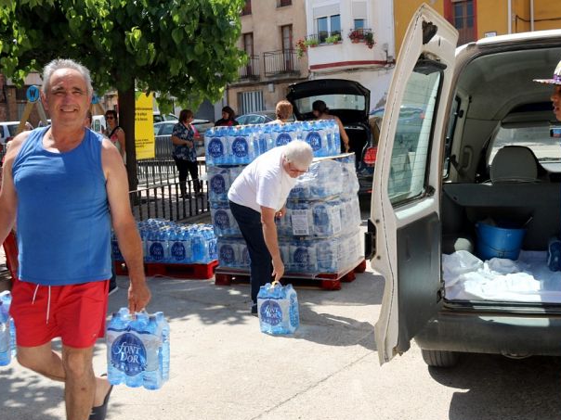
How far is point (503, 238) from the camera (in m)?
5.641
